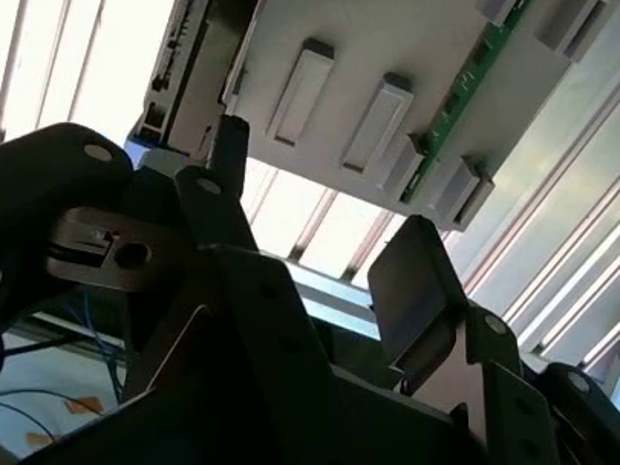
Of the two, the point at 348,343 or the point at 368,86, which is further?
the point at 348,343

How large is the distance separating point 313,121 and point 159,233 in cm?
25.0

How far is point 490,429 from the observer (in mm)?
89

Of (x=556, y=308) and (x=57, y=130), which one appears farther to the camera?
(x=556, y=308)

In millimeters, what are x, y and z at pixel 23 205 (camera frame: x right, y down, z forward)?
(-41, -4, 85)

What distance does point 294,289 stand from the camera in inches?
3.69

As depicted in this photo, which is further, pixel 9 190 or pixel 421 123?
pixel 421 123

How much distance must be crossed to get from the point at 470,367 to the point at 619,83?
30.2cm

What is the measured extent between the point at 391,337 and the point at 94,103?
269 mm

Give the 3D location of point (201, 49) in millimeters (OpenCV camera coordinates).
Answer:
(-32, -54, 179)

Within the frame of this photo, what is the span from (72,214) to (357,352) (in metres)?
1.528

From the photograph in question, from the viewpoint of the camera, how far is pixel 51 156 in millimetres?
98

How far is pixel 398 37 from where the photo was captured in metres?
0.323

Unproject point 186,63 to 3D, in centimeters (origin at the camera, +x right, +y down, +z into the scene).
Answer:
(-3.7, -5.1, 18.0)

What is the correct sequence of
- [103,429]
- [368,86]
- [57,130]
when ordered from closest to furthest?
[103,429] → [57,130] → [368,86]

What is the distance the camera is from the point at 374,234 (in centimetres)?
39.7

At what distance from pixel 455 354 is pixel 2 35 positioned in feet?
1.033

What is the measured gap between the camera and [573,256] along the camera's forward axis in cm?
41.0

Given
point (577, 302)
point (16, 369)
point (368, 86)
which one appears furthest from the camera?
point (16, 369)

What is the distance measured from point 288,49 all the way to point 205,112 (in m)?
0.149

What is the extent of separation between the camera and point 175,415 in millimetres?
73

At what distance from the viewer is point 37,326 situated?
1.355 meters

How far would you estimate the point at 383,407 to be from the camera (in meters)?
0.090
